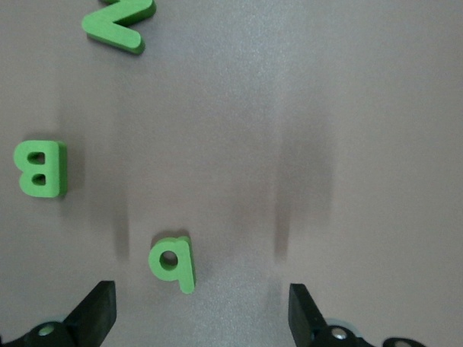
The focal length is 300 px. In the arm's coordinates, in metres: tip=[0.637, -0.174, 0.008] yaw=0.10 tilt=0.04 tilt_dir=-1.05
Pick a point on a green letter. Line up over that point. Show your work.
Green letter: at (174, 261)
Where the gripper would land: (204, 284)
Gap right in the image ≈ -0.018 m
Gap up in the image ≈ 0.015 m
Image right, in the arm's axes = (cos(yaw), sin(yaw)) = (cos(0.10), sin(0.10)) = (0.995, 0.100)
Image up, in the arm's axes = (-sin(yaw), cos(yaw)) = (-0.100, 0.995)
Move = gap right * image right + gap up * image up = -0.018 * (0.995, 0.100) + 0.015 * (-0.100, 0.995) = (-0.019, 0.013) m
Goal = tip + move = (0.637, -0.174) + (-0.019, 0.013) = (0.618, -0.161) m
Length of the move = sqrt((-0.019)^2 + 0.013^2) = 0.023 m
Lined up before moving (within 0.02 m)? 0.023 >= 0.02, so no
